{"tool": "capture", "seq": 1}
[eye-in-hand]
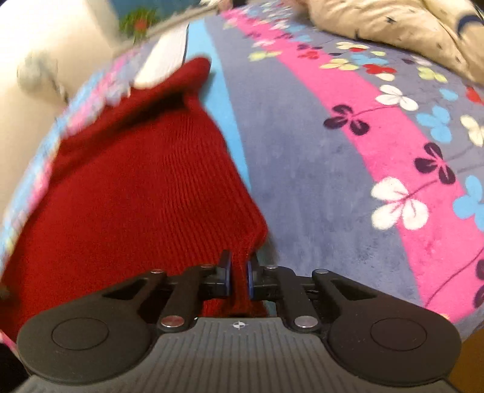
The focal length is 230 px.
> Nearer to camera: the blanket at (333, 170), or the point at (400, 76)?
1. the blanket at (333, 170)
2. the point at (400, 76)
1
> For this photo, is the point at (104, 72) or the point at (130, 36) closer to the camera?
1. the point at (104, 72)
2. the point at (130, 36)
1
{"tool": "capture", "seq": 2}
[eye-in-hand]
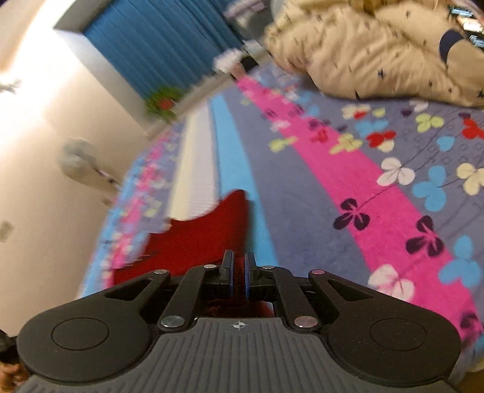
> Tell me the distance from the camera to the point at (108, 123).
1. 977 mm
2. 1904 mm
2
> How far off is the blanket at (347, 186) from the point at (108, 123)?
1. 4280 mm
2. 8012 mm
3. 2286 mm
3
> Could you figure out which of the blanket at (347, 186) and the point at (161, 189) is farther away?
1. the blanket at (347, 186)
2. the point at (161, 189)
2
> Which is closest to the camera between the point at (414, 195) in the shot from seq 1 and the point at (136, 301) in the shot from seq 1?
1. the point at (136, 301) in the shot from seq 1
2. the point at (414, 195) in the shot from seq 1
1
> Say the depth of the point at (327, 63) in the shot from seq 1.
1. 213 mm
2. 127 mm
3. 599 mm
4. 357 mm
4
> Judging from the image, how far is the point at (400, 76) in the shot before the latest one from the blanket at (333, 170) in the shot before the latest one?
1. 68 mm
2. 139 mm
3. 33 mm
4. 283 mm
4
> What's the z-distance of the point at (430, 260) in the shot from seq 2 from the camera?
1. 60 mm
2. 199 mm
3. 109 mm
2
